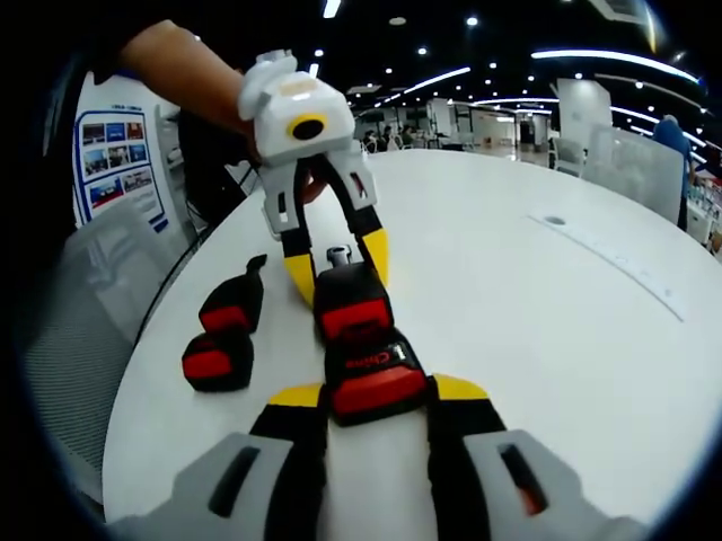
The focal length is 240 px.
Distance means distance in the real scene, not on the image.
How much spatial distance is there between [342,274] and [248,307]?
0.08m

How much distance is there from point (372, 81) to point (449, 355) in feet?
21.66

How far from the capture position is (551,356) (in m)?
0.12

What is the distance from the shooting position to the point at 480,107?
4457 millimetres

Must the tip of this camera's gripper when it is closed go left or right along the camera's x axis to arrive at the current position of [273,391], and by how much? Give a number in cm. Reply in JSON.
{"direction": "left", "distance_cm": 6.5}

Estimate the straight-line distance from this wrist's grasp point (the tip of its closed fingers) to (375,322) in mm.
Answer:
39

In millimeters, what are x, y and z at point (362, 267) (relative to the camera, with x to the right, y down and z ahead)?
(-5, -7, 188)

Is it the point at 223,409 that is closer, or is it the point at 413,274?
the point at 223,409

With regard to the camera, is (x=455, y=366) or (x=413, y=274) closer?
(x=455, y=366)

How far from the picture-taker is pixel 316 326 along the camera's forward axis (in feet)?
0.58

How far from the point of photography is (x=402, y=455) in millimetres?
91

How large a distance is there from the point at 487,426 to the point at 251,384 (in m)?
0.14

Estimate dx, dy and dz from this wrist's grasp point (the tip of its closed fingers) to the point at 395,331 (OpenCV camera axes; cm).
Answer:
(1.1, -3.1, 0.6)

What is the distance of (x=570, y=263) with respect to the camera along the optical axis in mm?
192

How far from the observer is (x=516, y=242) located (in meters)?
0.24

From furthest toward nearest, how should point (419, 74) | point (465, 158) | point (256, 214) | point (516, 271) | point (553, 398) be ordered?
1. point (419, 74)
2. point (465, 158)
3. point (256, 214)
4. point (516, 271)
5. point (553, 398)

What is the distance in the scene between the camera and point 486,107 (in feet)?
14.37

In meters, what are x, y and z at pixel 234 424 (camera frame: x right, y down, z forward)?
(-0.084, 0.092, 0.109)

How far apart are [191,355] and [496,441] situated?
17.3 cm

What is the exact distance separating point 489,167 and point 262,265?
0.77 m

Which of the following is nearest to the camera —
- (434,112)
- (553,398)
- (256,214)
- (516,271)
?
(553,398)

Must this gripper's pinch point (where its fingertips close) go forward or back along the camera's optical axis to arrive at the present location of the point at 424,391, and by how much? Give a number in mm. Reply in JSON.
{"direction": "back", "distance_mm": 20}

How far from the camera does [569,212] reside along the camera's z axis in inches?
12.20

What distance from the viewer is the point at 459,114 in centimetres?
474.6

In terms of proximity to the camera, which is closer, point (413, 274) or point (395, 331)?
point (395, 331)

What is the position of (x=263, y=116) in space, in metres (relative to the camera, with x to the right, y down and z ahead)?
(-0.063, -0.095, 0.107)

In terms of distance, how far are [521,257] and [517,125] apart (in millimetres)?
6515
